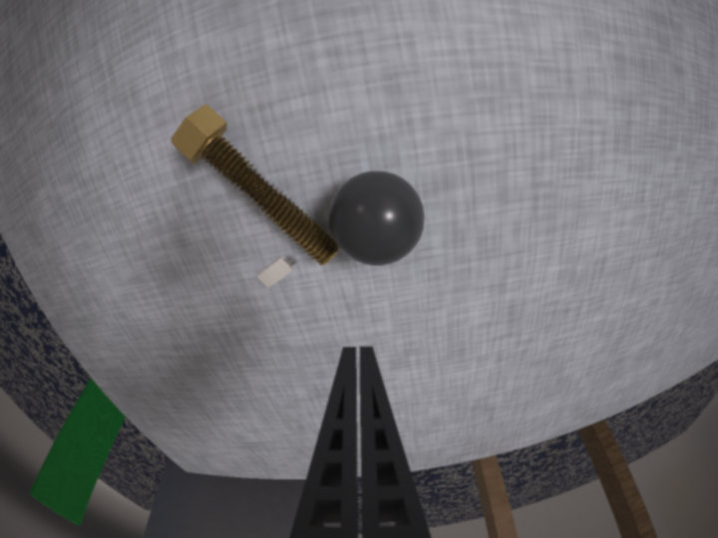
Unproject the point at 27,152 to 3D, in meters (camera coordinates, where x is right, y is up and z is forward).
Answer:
(-0.306, 0.107, 0.172)

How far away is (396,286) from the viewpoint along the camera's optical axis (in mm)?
251

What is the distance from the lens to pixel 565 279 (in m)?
0.251

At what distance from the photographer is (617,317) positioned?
27.9 cm

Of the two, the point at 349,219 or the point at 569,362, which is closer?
the point at 349,219

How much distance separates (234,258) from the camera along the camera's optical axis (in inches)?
9.28

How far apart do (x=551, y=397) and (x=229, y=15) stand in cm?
50.2

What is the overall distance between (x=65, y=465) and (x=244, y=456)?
1.790 m

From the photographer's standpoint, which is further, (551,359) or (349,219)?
(551,359)

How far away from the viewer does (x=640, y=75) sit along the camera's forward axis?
15.3 cm

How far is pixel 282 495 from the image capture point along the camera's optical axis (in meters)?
1.041

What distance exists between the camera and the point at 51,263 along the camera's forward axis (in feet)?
0.766

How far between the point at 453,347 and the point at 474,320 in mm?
35

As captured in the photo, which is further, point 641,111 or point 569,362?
point 569,362

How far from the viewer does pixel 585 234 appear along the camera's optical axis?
0.227 meters

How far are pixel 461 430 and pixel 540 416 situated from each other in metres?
0.121

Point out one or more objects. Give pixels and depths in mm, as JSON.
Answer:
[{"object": "plug", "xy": [277, 270], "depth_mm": 234}, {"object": "bolt", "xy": [221, 155], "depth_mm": 172}, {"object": "ball", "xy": [376, 217], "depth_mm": 163}]

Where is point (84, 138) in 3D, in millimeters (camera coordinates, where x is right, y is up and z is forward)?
(-216, 103, 176)
